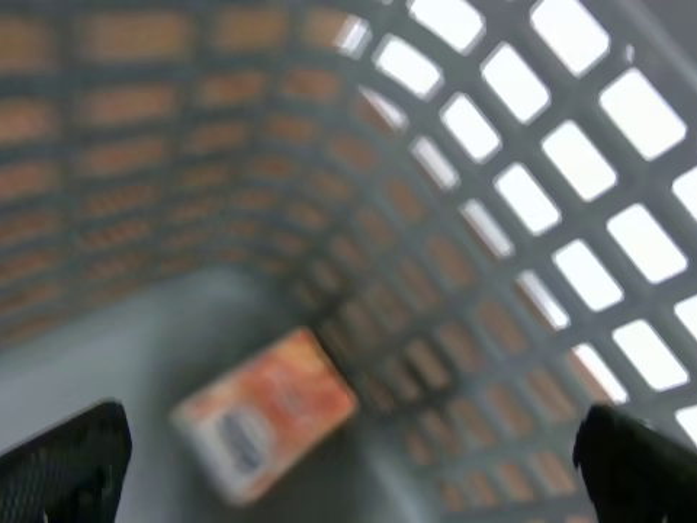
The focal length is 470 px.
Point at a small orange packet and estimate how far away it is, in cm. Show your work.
Position in the image: (275, 406)
Edge pixels: (237, 370), (298, 460)
Size in the image = sqrt((298 - 237)^2 + (460 - 370)^2) = 109 px
Physical size ≈ 5.2 cm
Distance from the camera = focal length * physical size / size in the image = 470 * 5.2 / 109 = 22.4 cm
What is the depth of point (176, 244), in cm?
22.6
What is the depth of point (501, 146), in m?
0.174
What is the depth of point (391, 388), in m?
0.257
